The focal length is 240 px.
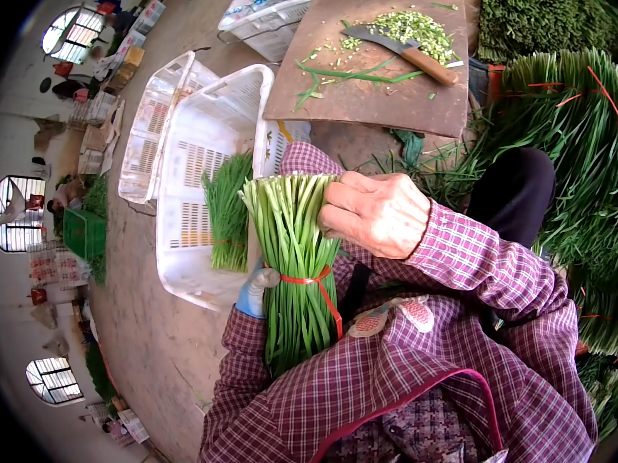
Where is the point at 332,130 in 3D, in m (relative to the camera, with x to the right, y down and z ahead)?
(0.081, -0.364, 0.798)

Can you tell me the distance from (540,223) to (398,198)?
0.299 meters

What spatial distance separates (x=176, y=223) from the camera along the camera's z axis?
0.774 metres

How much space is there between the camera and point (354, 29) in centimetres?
37.4

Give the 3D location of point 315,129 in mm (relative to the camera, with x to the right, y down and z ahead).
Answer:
(19, -380, 825)

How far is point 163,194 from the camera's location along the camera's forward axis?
720 millimetres

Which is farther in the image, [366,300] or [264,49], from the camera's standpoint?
[264,49]

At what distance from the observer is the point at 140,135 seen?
969 millimetres

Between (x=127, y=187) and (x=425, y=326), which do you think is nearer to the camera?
(x=425, y=326)

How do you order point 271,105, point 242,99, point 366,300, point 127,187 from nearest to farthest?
point 366,300, point 271,105, point 242,99, point 127,187

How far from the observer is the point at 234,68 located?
1.119 metres

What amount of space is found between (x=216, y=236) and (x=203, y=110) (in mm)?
499

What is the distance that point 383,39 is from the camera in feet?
1.120

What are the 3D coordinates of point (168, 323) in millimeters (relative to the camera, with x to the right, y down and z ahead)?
(-934, 599, 1272)

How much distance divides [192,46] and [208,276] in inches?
70.93

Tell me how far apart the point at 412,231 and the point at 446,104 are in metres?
0.277

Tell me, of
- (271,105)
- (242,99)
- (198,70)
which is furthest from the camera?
(198,70)

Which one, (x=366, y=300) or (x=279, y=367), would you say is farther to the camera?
(x=366, y=300)

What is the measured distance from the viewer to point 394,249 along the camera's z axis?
0.656 ft

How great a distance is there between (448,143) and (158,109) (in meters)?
1.394

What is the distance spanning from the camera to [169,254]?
0.729 meters

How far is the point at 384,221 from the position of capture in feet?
0.618

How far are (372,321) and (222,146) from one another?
938mm
